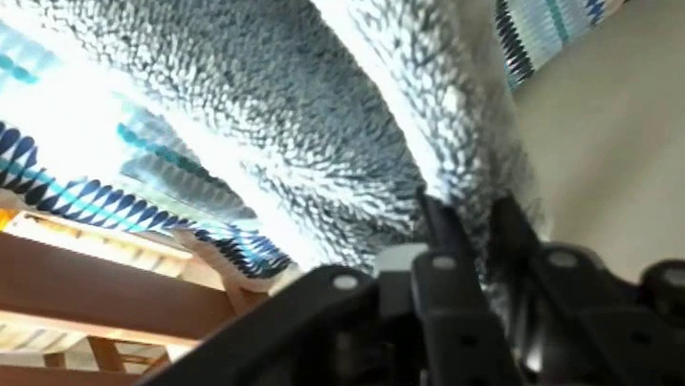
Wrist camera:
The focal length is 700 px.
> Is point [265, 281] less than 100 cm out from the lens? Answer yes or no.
no
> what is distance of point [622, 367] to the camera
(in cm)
around 9.4 cm
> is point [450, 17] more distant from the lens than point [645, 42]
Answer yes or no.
no
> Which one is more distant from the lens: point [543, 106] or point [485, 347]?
point [543, 106]
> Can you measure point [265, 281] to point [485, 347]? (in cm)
around 121.1 cm
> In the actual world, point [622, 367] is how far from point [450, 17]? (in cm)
around 7.6 cm
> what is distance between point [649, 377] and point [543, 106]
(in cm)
around 145.3 cm
